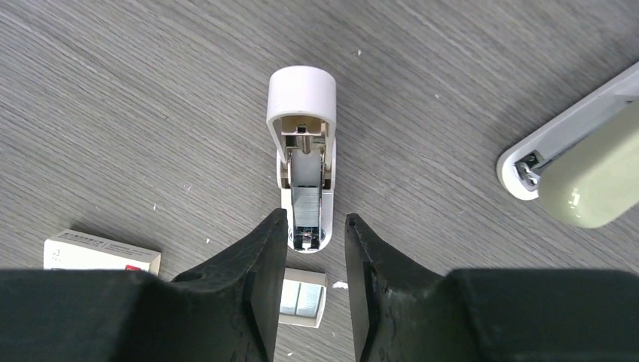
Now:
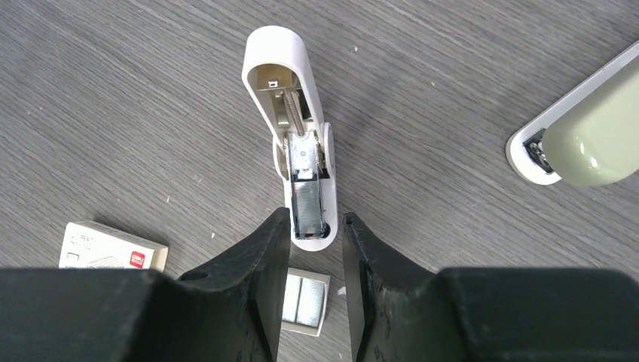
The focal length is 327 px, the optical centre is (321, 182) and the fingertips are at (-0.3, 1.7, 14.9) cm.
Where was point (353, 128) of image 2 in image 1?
[352, 139]
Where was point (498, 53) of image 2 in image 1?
[505, 67]
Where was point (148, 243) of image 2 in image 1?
[141, 254]
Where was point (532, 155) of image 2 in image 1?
[520, 173]
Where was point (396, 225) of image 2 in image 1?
[389, 229]
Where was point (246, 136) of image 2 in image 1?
[236, 143]
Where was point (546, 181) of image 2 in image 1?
[527, 197]
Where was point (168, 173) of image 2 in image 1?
[151, 181]
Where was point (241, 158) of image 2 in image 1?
[233, 167]
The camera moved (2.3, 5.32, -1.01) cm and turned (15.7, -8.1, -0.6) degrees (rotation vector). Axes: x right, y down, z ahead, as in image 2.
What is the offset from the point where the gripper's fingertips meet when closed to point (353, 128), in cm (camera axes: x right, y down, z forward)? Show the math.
In image 1: (352, 139)
Lens distortion: small
With the camera's turn undone = (352, 139) rotated by (-15.7, 8.1, 0.6) degrees = (400, 230)
Shift in y = 230 - 128 = 102 px
Pixels from centre = 230 - 182 = 48 px
Depth = (focal length × move down - pixels from centre × move ahead) / shift = (327 × 5.32 - 48 × (-1.01)) / 102 = (1739.64 - (-48.48)) / 102 = 1788.12 / 102 = 17.5 cm
Right of the camera = (x - centre x) × depth / focal length = (353 - 321) × 17.5 / 327 = 1.7 cm
Down from the camera = (y - centre y) × depth / focal length = (128 - 182) × 17.5 / 327 = -2.9 cm
From the fingertips = (right, down, depth) - fingertips = (1.7, -2.9, 17.5) - (-0.3, 1.7, 14.9) = (2.0, -4.6, 2.6) cm
Between the fingers? no
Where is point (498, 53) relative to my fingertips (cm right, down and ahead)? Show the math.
In image 1: (505, 67)
Lens distortion: small
With the camera's turn undone = (505, 67) rotated by (-15.7, 8.1, 0.6) degrees = (559, 157)
Shift in y = 157 - 53 = 104 px
Pixels from centre = 157 - 182 = -25 px
Depth = (focal length × move down - pixels from centre × move ahead) / shift = (327 × 5.32 - (-25) × (-1.01)) / 104 = (1739.64 - 25.25) / 104 = 1714.39 / 104 = 16.5 cm
Right of the camera = (x - centre x) × depth / focal length = (498 - 321) × 16.5 / 327 = 8.9 cm
Down from the camera = (y - centre y) × depth / focal length = (53 - 182) × 16.5 / 327 = -6.5 cm
From the fingertips = (right, down, depth) - fingertips = (8.9, -6.5, 16.5) - (-0.3, 1.7, 14.9) = (9.2, -8.2, 1.6) cm
Between the fingers? no
